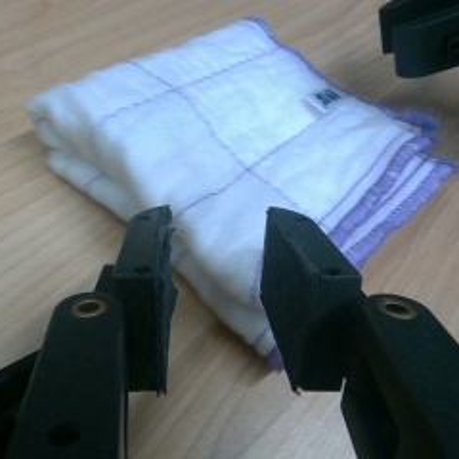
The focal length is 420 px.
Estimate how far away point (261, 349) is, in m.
0.135
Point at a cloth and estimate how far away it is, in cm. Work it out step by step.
Position in the image: (234, 123)
Edge pixels: (145, 57), (368, 255)
Apparent span = sqrt((368 - 145)^2 + (255 - 57)^2) = 298 px
Actual span ≈ 12.4 cm
Distance from the camera = focal length * actual span / apparent span = 420 * 12.4 / 298 = 17.5 cm
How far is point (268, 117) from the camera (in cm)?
18.0
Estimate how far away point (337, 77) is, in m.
0.249
